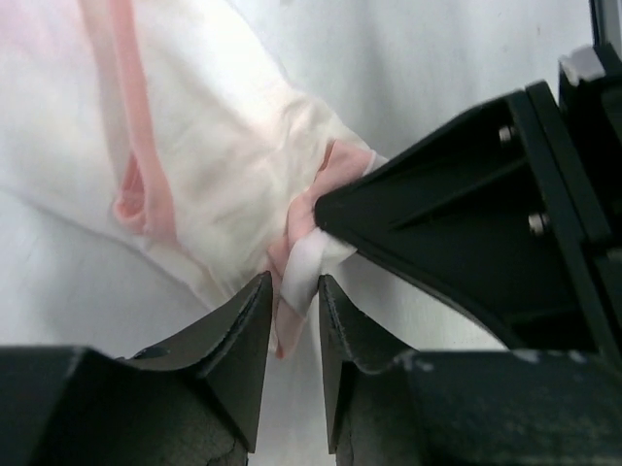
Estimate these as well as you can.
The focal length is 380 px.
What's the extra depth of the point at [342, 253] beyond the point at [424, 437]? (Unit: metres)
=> 0.130 m
